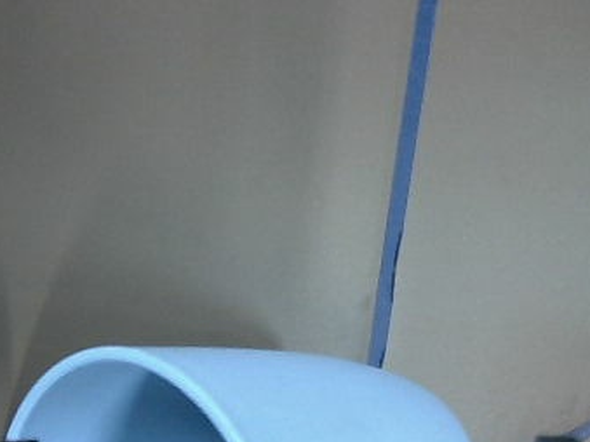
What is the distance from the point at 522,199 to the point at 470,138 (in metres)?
0.050

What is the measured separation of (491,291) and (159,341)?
0.164m

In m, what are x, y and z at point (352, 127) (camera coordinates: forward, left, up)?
(0.243, -0.017, 0.027)

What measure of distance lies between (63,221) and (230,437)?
69 mm

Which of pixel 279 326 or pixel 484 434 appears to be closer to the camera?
pixel 279 326

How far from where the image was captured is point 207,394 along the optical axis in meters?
0.137

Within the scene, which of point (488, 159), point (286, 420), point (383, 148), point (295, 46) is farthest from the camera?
point (488, 159)

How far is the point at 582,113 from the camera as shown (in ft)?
1.151

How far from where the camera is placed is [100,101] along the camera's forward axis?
0.177m

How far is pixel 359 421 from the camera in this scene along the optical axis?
0.533 ft

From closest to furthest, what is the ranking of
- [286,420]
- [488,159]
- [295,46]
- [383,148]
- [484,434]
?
[286,420] < [295,46] < [383,148] < [488,159] < [484,434]

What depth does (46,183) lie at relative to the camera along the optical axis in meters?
0.171

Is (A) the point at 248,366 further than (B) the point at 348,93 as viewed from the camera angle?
No

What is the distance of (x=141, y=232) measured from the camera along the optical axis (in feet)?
0.630

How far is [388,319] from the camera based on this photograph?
276mm

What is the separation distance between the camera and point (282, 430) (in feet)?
0.466

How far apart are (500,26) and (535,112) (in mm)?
44

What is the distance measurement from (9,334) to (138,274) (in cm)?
3.5

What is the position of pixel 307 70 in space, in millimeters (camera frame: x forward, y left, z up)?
(224, -3, 41)

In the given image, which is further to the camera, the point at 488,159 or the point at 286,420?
the point at 488,159

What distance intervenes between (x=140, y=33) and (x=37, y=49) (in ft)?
0.085

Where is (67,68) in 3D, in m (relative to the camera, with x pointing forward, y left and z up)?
(0.170, 0.048, 0.032)

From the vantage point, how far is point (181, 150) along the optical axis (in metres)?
0.197
